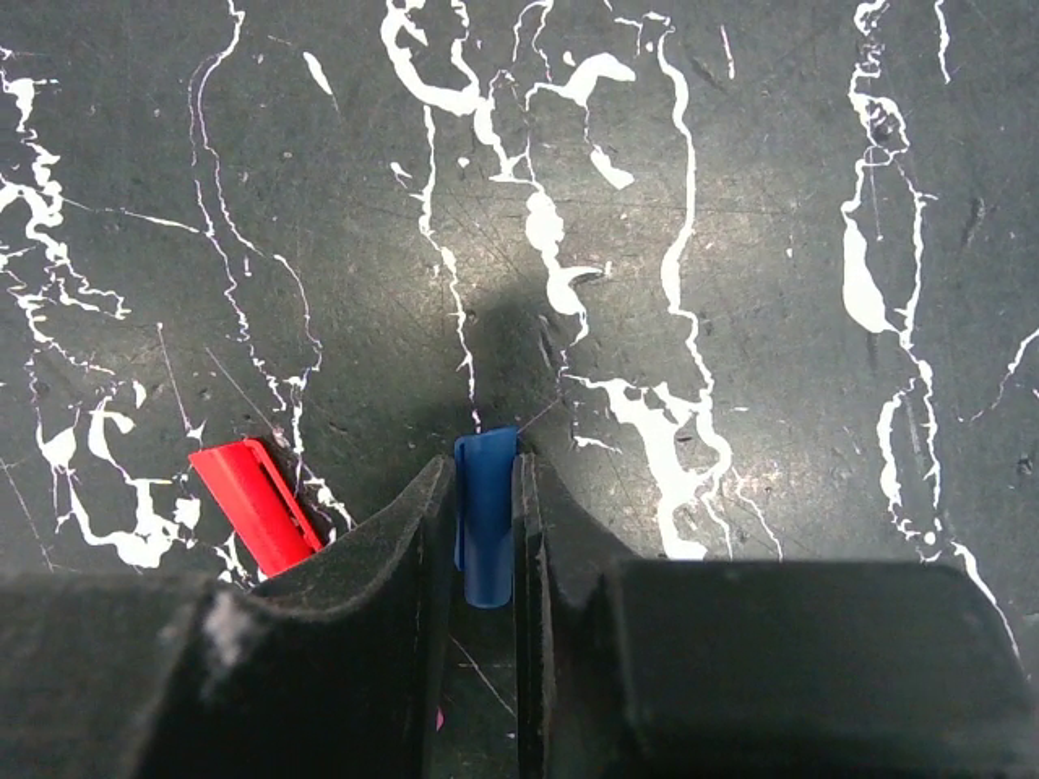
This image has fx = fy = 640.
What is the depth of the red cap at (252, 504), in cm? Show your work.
Actual size ≈ 1.5 cm
Edge pixels: (230, 519), (287, 482)
Size in pixels = √((287 - 230)² + (519 - 482)²) = 68 px
Distance = focal length · actual size / size in pixels = 640 · 1.5 / 68 = 14.1 cm
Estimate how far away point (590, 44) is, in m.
0.14
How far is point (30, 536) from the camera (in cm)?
15.5
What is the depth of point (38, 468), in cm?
15.3
